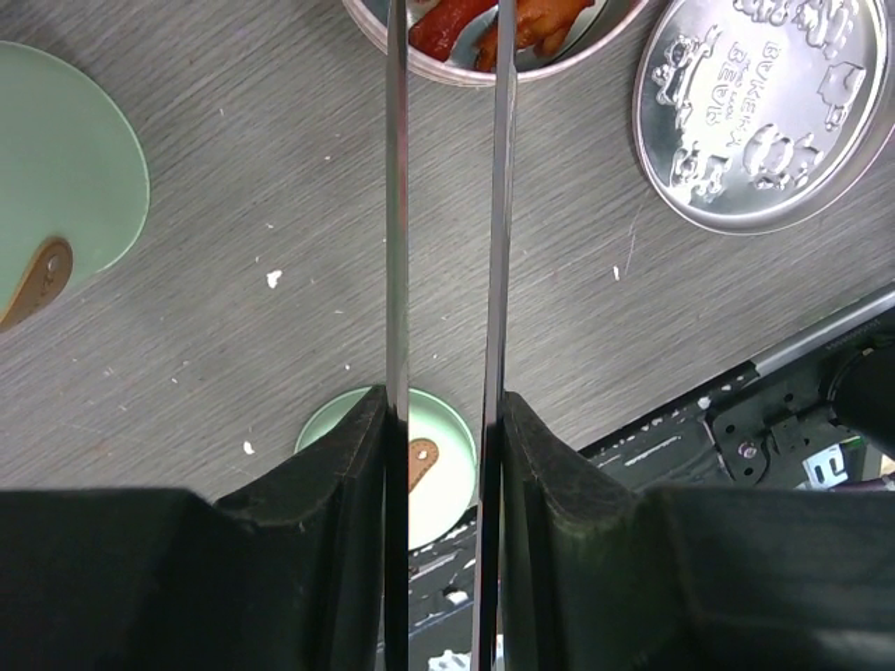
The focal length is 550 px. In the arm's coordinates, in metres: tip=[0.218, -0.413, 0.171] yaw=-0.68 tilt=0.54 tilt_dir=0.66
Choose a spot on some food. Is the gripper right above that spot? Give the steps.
Food: pixel (546, 21)
Spot straight below the gripper: (404, 269)
Offset right in the picture ~ 0.058 m
Offset up in the picture ~ 0.113 m
Picture right, in the arm's axes = (cos(yaw), sin(yaw)) = (cos(-0.68), sin(-0.68)) = (0.778, -0.629)
Picture up, in the arm's axes = (-sin(yaw), cos(yaw)) = (0.629, 0.778)
Move = offset right * picture right + offset up * picture up = 0.058 * (0.778, -0.629) + 0.113 * (0.629, 0.778) = (0.116, 0.051) m
Target = tip + move = (0.218, -0.413) + (0.116, 0.051) = (0.334, -0.362) m
Length of the move = sqrt(0.116**2 + 0.051**2) = 0.127 m
Lined up (within 0.02 m)? 0.127 >= 0.02, so no
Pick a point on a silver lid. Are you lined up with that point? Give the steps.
Silver lid: pixel (765, 108)
Spot straight below the gripper: (404, 269)
Offset right in the picture ~ 0.183 m
Offset up in the picture ~ 0.082 m
Picture right, in the arm's axes = (cos(yaw), sin(yaw)) = (cos(-0.68), sin(-0.68)) = (0.778, -0.629)
Picture up, in the arm's axes = (-sin(yaw), cos(yaw)) = (0.629, 0.778)
Move = offset right * picture right + offset up * picture up = 0.183 * (0.778, -0.629) + 0.082 * (0.629, 0.778) = (0.194, -0.051) m
Target = tip + move = (0.218, -0.413) + (0.194, -0.051) = (0.412, -0.464) m
Length of the move = sqrt(0.194**2 + (-0.051)**2) = 0.201 m
Lined up (within 0.02 m)? 0.201 >= 0.02, so no
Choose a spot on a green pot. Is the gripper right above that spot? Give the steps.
Green pot: pixel (73, 164)
Spot straight below the gripper: (404, 269)
Offset right in the picture ~ -0.125 m
Offset up in the picture ~ 0.056 m
Picture right, in the arm's axes = (cos(yaw), sin(yaw)) = (cos(-0.68), sin(-0.68)) = (0.778, -0.629)
Picture up, in the arm's axes = (-sin(yaw), cos(yaw)) = (0.629, 0.778)
Move = offset right * picture right + offset up * picture up = -0.125 * (0.778, -0.629) + 0.056 * (0.629, 0.778) = (-0.062, 0.122) m
Target = tip + move = (0.218, -0.413) + (-0.062, 0.122) = (0.156, -0.291) m
Length of the move = sqrt((-0.062)**2 + 0.122**2) = 0.137 m
Lined up (within 0.02 m)? 0.137 >= 0.02, so no
